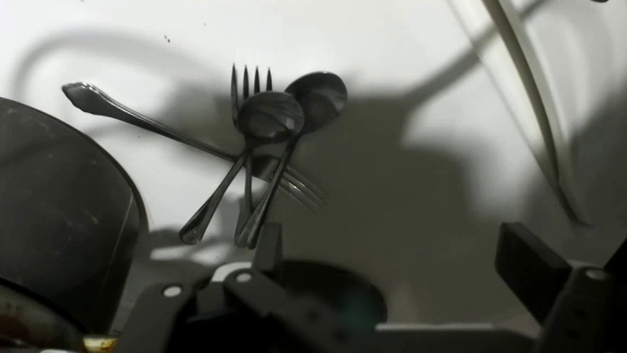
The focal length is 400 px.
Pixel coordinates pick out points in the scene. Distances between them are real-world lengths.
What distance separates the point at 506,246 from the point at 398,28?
14.1 centimetres

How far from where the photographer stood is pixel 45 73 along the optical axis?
0.234m

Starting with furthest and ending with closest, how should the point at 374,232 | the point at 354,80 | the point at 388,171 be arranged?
the point at 374,232 → the point at 388,171 → the point at 354,80

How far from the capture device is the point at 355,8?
22.6 cm

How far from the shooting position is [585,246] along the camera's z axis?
388 millimetres

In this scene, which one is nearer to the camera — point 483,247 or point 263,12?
point 263,12

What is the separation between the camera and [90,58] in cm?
23.0

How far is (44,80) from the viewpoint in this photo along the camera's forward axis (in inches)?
9.33

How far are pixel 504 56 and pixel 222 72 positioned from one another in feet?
0.567

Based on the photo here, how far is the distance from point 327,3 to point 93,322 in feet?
0.691

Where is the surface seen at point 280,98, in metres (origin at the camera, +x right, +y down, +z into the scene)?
(-0.019, -0.045, 0.236)

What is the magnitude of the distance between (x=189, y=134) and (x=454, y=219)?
227mm

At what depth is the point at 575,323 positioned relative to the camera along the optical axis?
8.7 cm

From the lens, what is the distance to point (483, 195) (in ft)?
1.079

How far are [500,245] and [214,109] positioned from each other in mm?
183

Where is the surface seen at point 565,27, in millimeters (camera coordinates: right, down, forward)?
(151, -89, 242)

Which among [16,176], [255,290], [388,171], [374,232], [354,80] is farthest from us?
[374,232]

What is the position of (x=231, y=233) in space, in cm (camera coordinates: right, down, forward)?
(-6.9, 4.8, 33.8)

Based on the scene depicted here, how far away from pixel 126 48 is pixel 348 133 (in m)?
0.144

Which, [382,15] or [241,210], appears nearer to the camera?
[382,15]

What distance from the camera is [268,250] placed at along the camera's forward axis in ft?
0.432

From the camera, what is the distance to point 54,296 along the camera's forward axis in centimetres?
18.7

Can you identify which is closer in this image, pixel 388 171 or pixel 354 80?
pixel 354 80
